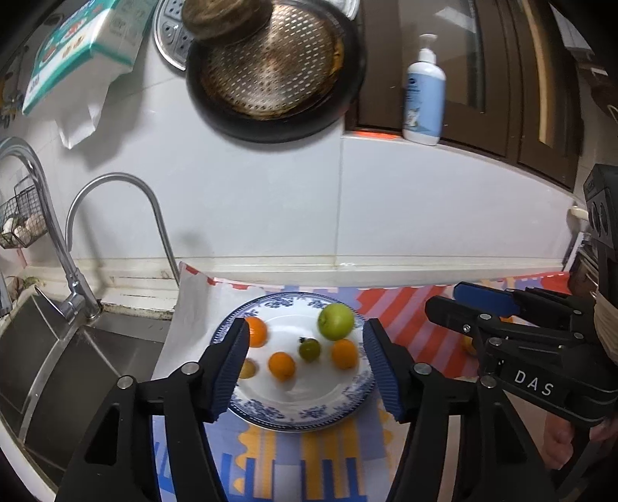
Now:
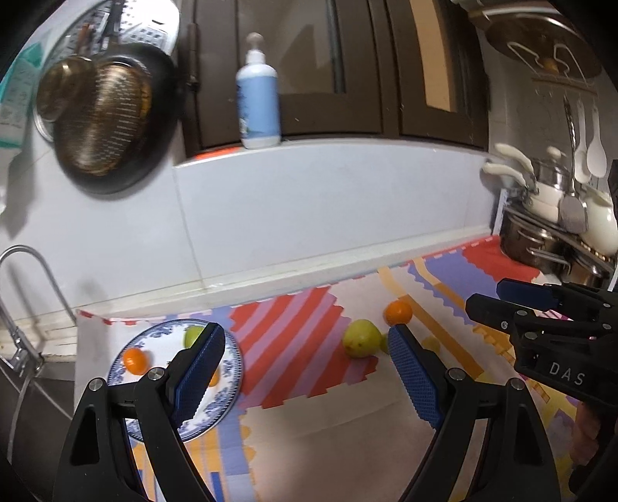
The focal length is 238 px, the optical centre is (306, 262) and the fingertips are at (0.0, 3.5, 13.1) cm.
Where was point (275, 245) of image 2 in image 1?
[414, 238]
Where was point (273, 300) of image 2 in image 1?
[398, 289]
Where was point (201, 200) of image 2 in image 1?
[362, 178]
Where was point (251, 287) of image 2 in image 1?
[381, 273]
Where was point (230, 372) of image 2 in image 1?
[366, 355]
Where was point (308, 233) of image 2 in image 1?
[442, 234]
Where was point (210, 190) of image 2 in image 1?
[374, 170]
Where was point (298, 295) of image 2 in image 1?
[420, 290]
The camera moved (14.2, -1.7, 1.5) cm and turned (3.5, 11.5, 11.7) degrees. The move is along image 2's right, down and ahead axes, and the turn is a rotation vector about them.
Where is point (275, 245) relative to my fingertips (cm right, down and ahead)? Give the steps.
Match in image 1: (414, 238)
Lens distortion: too large to triangulate
Estimated depth: about 37.6 cm
Right of the camera = (x - centre x) * depth / focal length = (275 - 306) * 37.6 / 238 = -4.9 cm
Down from the camera = (y - centre y) * depth / focal length = (245 - 262) * 37.6 / 238 = -2.7 cm
Offset = (right, down, depth) - fingertips = (-4.9, -2.7, 37.6) - (0.0, 3.5, 13.1) = (-4.9, -6.2, 24.5) cm
If I closed now, would that point be between the fingertips? no
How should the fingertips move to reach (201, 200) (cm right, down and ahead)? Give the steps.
Match in image 1: (362, 178)
Lens distortion: too large to triangulate
Estimated depth: about 30.9 cm
Right of the camera: about -14.9 cm
Down from the camera: about -8.8 cm
Offset = (right, down, depth) - fingertips = (-14.9, -8.8, 30.9) - (0.0, 3.5, 13.1) = (-14.9, -12.3, 17.8) cm
If I closed now, would that point be between the fingertips? no
